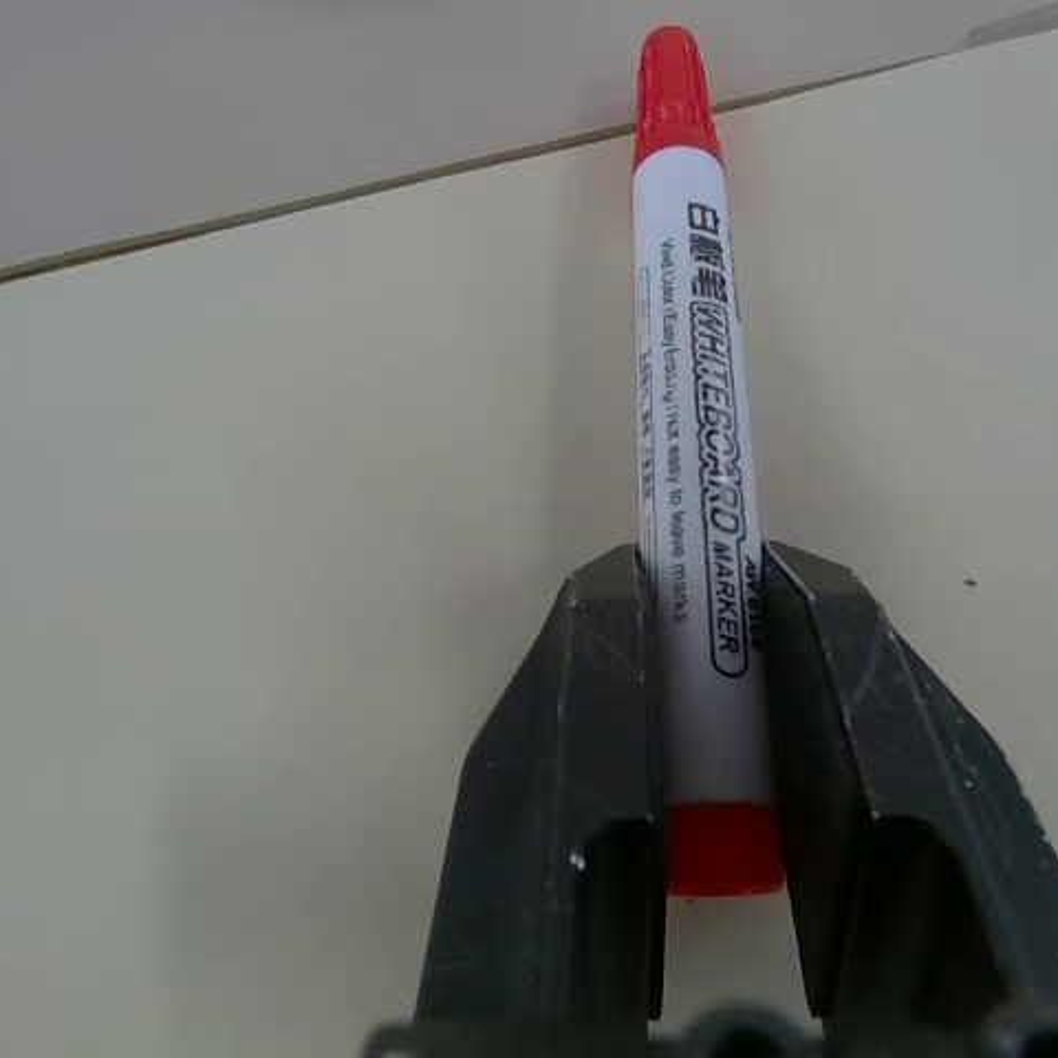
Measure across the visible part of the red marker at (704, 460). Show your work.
Physical span ≈ 1.3 cm
Opposite edges: (641, 465), (753, 457)
Span in pixels = sqrt((753 - 641)^2 + (465 - 457)^2) = 112 px
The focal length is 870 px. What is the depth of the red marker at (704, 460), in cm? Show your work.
Distance = focal length * physical span / span in pixels = 870 * 1.3 / 112 = 10.1 cm
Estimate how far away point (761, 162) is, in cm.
13.8
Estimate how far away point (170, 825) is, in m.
0.095
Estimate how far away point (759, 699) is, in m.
0.084
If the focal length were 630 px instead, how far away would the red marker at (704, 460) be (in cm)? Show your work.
Distance = focal length * physical span / span in pixels = 630 * 1.3 / 112 = 7.3 cm
